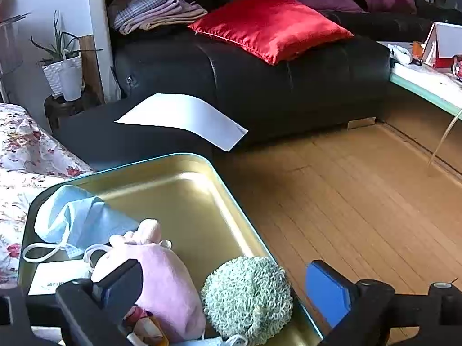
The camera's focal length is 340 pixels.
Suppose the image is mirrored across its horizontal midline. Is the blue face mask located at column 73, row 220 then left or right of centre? Left.
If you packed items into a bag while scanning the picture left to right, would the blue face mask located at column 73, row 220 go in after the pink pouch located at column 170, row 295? No.
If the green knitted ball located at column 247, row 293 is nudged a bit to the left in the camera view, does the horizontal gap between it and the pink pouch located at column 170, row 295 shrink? Yes.
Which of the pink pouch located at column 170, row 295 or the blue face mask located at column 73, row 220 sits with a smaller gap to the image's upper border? The blue face mask.
